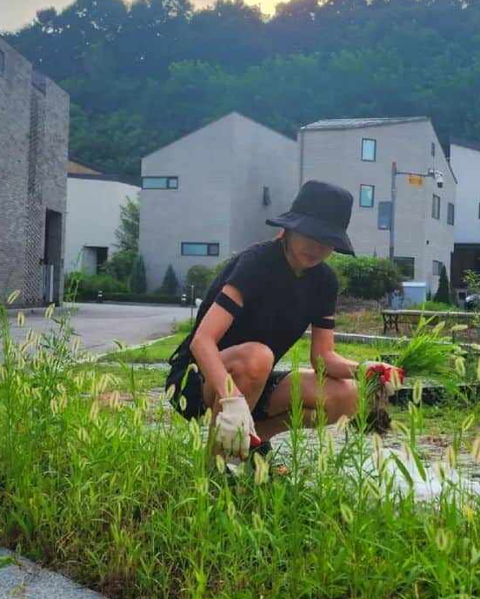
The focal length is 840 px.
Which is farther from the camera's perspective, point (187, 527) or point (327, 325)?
point (327, 325)

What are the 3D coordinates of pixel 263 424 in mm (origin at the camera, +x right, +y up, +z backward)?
(106, -541, -3757)

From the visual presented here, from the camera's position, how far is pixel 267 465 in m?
2.53

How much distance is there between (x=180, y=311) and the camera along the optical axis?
29.0 m

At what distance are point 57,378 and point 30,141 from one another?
30313 millimetres

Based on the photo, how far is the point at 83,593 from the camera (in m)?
2.54

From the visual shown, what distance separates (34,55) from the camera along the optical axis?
5421cm

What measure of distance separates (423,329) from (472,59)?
103 ft

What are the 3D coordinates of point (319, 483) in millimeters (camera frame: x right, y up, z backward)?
(229, -519, -2430)

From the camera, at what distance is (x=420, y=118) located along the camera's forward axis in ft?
116

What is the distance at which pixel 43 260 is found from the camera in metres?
35.0

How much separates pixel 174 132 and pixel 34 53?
584 inches

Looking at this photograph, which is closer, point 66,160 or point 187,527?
point 187,527

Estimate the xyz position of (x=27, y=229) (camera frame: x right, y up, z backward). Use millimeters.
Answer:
(-7979, 2693, -32201)

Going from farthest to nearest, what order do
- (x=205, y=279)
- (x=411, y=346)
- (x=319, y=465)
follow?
1. (x=205, y=279)
2. (x=411, y=346)
3. (x=319, y=465)

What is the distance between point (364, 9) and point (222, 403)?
47872mm

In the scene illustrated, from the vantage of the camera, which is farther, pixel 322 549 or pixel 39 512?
pixel 39 512

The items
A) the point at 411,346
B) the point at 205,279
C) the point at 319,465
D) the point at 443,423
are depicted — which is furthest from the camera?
the point at 205,279

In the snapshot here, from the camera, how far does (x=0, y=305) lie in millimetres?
4380

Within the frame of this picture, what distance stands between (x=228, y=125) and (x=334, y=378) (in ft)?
113

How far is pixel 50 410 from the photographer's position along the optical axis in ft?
11.5

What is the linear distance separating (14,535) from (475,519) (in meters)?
1.65

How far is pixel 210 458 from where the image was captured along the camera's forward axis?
9.86 ft
